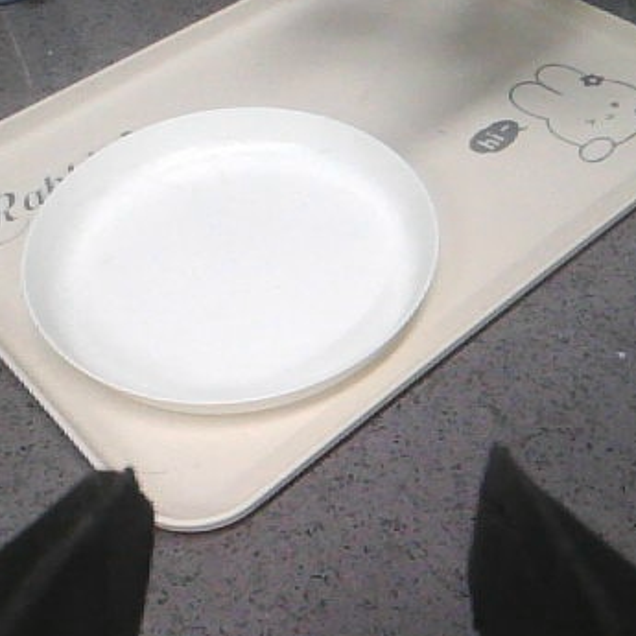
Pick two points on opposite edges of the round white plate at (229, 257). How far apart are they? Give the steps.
Real span ≈ 18.1 cm
Edge pixels: (25, 278), (438, 241)
Apparent span = √((438 − 25)² + (278 − 241)²) = 415 px
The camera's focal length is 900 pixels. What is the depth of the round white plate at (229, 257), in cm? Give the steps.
Distance = focal length × real span ÷ apparent span = 900 × 18.1 ÷ 415 = 39.3 cm
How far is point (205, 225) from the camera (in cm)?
42.9
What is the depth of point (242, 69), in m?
0.52
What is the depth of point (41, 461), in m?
0.36
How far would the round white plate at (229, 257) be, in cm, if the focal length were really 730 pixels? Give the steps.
Distance = focal length × real span ÷ apparent span = 730 × 18.1 ÷ 415 = 31.8 cm
